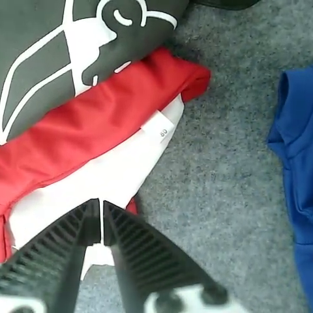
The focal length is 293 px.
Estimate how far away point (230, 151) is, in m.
0.22
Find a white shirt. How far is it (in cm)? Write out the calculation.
Location: (106, 172)
Edges: (13, 242), (170, 139)
Size in the image = sqrt((170 - 13)**2 + (242 - 139)**2) = 188 px
Physical size ~ 12.7 cm
Distance from the camera = focal length * physical size / size in the image = 293 * 12.7 / 188 = 19.8 cm
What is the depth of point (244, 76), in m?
0.21
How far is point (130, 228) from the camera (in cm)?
10.7
